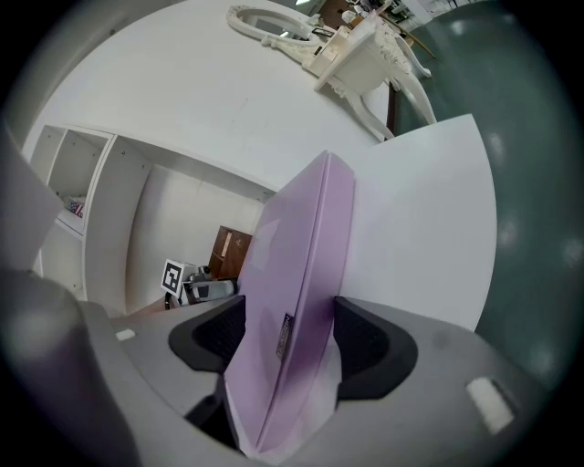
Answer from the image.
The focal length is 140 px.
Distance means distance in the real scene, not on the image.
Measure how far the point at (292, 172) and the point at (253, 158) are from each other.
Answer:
about 19cm
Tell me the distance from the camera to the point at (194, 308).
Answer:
about 6cm
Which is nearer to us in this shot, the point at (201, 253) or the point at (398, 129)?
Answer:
the point at (201, 253)
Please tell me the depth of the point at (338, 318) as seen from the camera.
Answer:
about 8cm
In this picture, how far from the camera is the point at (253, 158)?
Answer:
about 55cm
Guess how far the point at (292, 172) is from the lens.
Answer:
about 62cm
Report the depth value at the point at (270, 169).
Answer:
about 58cm
